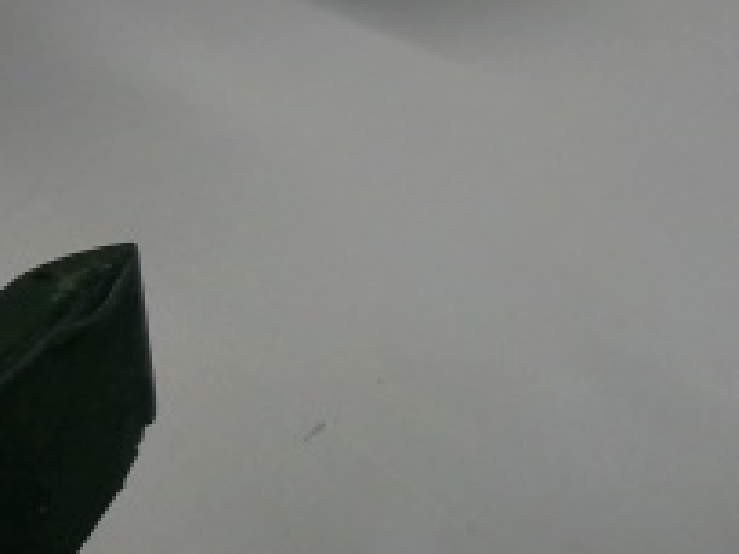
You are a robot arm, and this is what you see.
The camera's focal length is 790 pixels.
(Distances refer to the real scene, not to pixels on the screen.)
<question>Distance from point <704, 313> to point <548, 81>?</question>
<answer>Just about 11.0 centimeters.</answer>
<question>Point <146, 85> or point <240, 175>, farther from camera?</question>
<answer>It would be point <146, 85>.</answer>
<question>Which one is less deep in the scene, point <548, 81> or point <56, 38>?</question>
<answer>Point <548, 81> is closer.</answer>
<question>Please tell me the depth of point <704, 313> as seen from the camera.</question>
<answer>19.6 centimeters, roughly.</answer>
